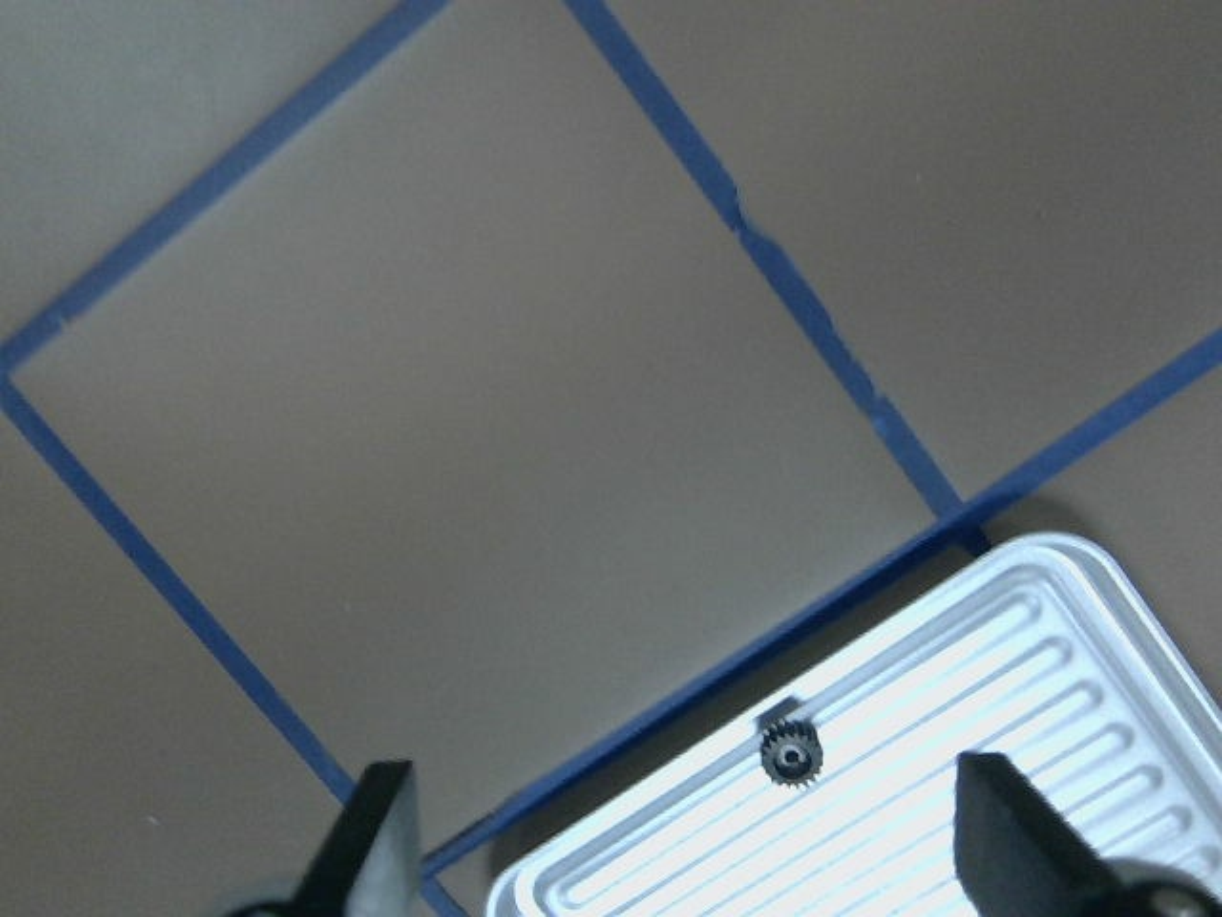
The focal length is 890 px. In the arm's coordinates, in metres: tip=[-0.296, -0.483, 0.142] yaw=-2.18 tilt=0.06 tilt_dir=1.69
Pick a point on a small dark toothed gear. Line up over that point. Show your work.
Small dark toothed gear: pixel (791, 753)
Where the gripper would land: (670, 556)
Offset right in the image ~ 0.041 m
Offset up in the image ~ -0.069 m
Image right, in the arm's axes = (cos(yaw), sin(yaw)) = (cos(-2.18), sin(-2.18)) = (-0.572, -0.820)
Image up, in the arm's axes = (-sin(yaw), cos(yaw)) = (0.820, -0.572)
Move = offset right * image right + offset up * image up = 0.041 * (-0.572, -0.820) + (-0.069) * (0.820, -0.572) = (-0.080, 0.006) m
Goal = tip + move = (-0.296, -0.483) + (-0.080, 0.006) = (-0.376, -0.477) m
Distance to move = sqrt((-0.080)**2 + 0.006**2) = 0.080 m
Lined up before the move (within 0.02 m)? 0.080 >= 0.02, so no
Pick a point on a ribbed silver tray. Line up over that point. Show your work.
Ribbed silver tray: pixel (1033, 658)
Where the gripper would land: (670, 556)
Offset right in the image ~ 0.125 m
Offset up in the image ~ -0.037 m
Image right, in the arm's axes = (cos(yaw), sin(yaw)) = (cos(-2.18), sin(-2.18)) = (-0.572, -0.820)
Image up, in the arm's axes = (-sin(yaw), cos(yaw)) = (0.820, -0.572)
Move = offset right * image right + offset up * image up = 0.125 * (-0.572, -0.820) + (-0.037) * (0.820, -0.572) = (-0.102, -0.081) m
Goal = tip + move = (-0.296, -0.483) + (-0.102, -0.081) = (-0.398, -0.564) m
Distance to move = sqrt((-0.102)**2 + (-0.081)**2) = 0.130 m
Lined up before the move (within 0.02 m)? 0.130 >= 0.02, so no
